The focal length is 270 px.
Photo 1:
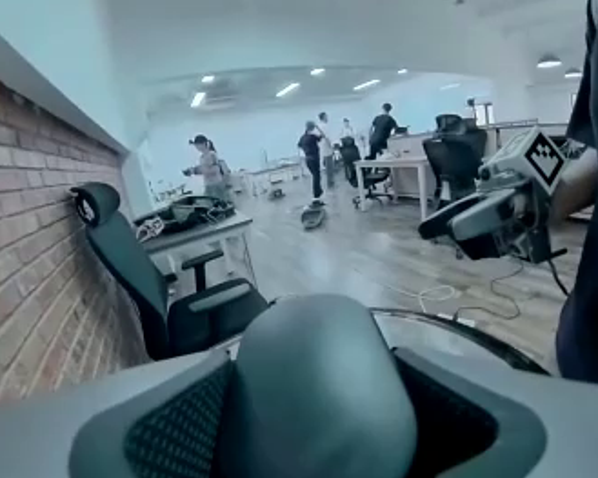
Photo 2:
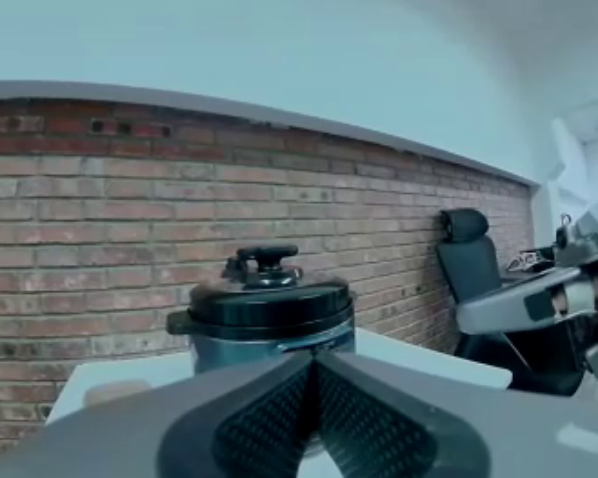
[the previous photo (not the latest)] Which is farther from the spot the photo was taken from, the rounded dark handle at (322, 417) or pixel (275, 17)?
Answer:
When the rounded dark handle at (322, 417) and pixel (275, 17) are compared by camera distance, the farther is pixel (275, 17).
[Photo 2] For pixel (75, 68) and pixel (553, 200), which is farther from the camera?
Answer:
Of the pair pixel (75, 68) and pixel (553, 200), the one farther out is pixel (553, 200).
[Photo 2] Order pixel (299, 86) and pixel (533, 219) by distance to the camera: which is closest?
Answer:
Depth-wise, of pixel (299, 86) and pixel (533, 219), the nearer is pixel (299, 86).
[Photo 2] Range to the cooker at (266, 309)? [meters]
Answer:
Relative to the camera, the cooker at (266, 309) sits at a depth of 0.31 m.
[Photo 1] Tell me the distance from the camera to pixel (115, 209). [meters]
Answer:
The camera is separated from pixel (115, 209) by 1.11 m.
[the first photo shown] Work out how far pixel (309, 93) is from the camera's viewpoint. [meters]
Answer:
Pixel (309, 93) has a depth from the camera of 4.94 m.
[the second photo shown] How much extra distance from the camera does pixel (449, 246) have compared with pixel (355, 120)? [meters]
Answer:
The depth offset of pixel (449, 246) relative to pixel (355, 120) is 0.29 m.
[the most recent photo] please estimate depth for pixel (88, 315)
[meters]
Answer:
Relative to the camera, pixel (88, 315) sits at a depth of 0.60 m.
